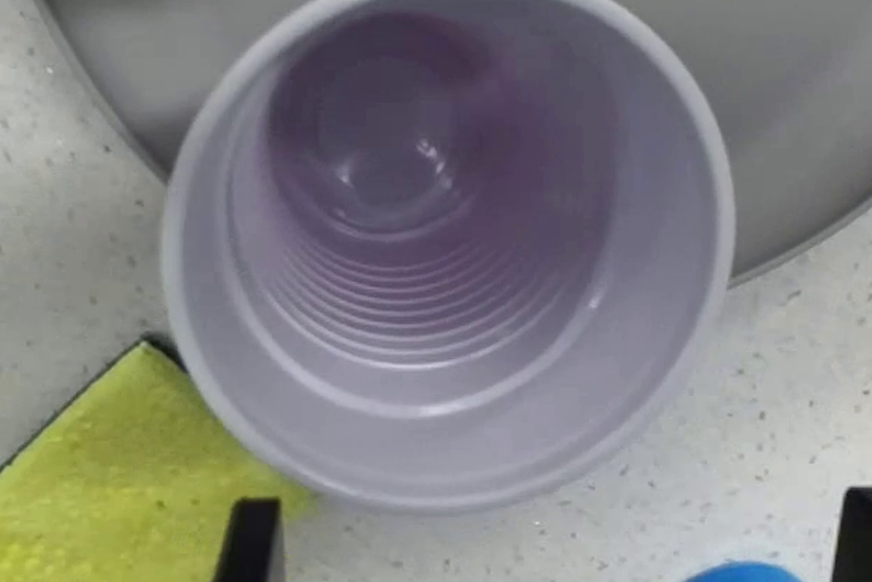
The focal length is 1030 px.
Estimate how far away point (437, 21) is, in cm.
25.7
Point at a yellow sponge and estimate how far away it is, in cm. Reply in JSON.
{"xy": [79, 544], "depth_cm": 31.2}
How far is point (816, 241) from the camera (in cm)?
28.1
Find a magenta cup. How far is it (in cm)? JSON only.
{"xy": [448, 209], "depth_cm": 28.0}
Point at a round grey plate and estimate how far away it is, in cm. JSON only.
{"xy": [848, 26], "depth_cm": 26.4}
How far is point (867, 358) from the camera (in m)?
0.317
